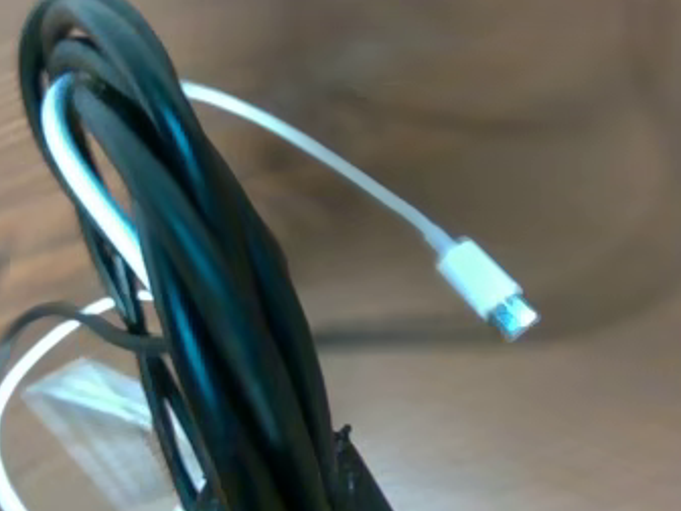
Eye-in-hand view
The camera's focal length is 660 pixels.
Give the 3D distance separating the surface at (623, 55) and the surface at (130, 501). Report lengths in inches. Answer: 11 in
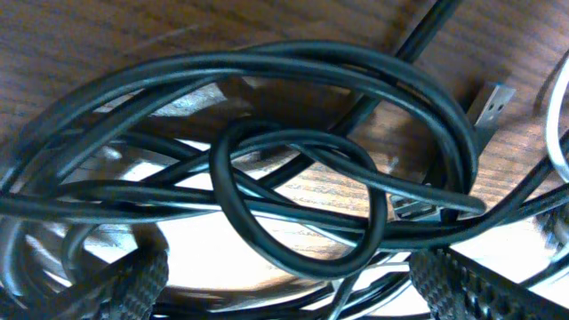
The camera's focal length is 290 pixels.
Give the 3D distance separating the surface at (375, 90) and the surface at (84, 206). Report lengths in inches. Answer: 3 in
